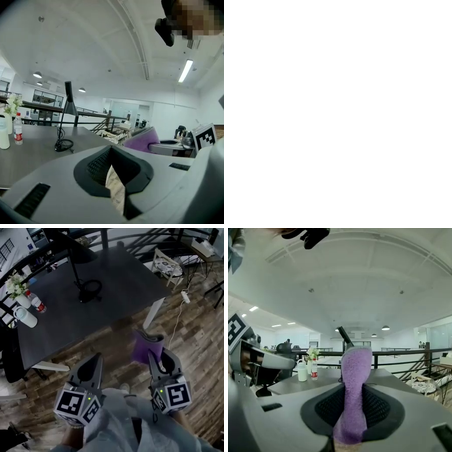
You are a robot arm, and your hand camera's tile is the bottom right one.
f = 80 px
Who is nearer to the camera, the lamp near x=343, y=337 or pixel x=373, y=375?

the lamp near x=343, y=337

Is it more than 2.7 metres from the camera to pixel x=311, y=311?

yes

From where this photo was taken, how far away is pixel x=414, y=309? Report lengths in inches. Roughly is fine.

approximately 95 inches

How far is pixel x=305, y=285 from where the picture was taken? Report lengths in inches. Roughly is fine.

approximately 101 inches

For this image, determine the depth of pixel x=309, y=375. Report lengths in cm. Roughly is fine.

approximately 86 centimetres

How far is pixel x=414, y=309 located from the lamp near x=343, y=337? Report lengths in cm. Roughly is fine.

approximately 411 centimetres

